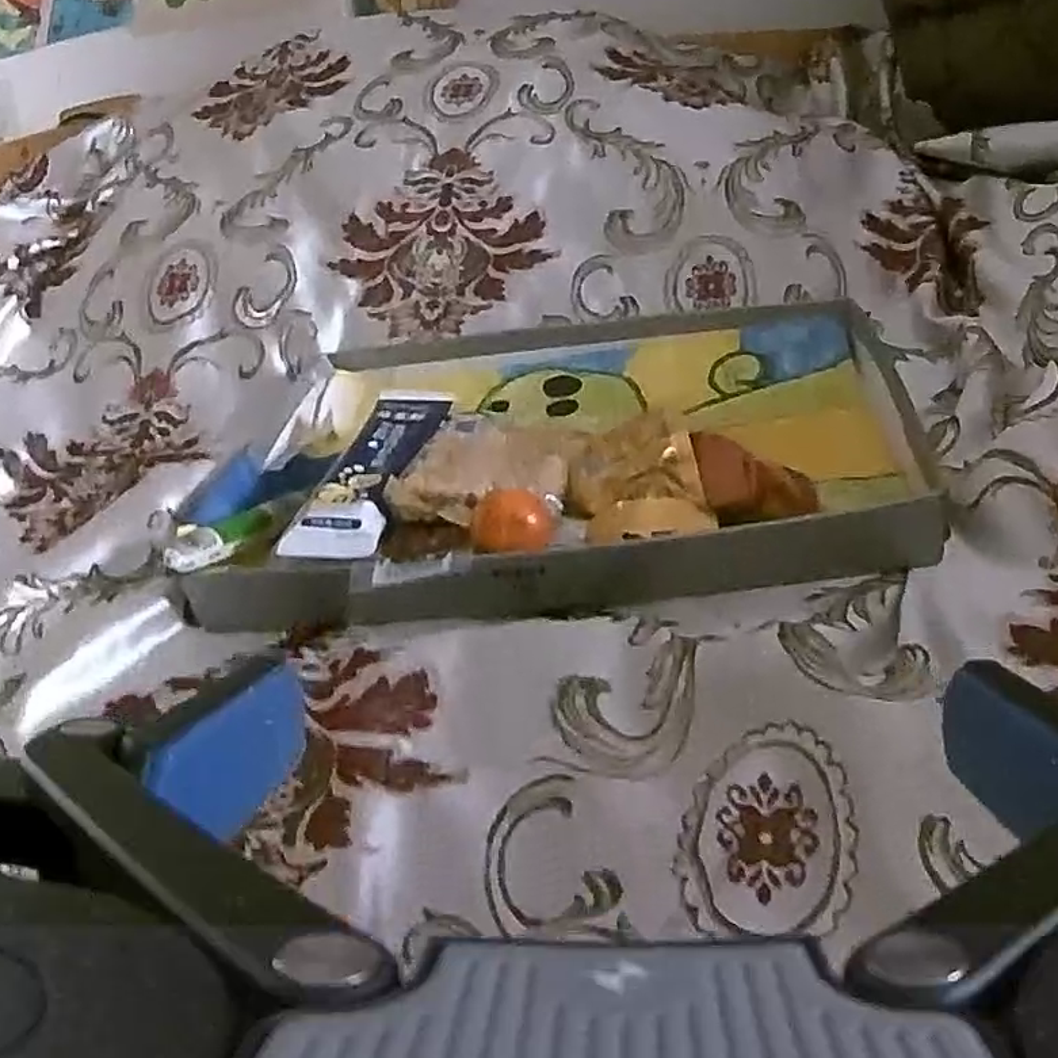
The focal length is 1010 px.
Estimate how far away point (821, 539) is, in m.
0.41
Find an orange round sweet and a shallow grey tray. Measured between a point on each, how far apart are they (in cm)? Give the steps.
Orange round sweet: pixel (514, 522), depth ≈ 42.3 cm
Shallow grey tray: pixel (558, 585), depth ≈ 42.0 cm
Gap in the image plane ≈ 3.3 cm
Depth gap = 42.3 - 42.0 = 0.3 cm
Straight-line distance = √(gap in the image plane² + depth gap²) = √(3.3² + 0.3²) = 3.3 cm
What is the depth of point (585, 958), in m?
0.06
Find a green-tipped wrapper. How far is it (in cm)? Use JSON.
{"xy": [226, 531], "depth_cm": 45.9}
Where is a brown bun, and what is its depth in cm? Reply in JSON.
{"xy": [748, 488], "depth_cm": 44.4}
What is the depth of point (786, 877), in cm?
27.6
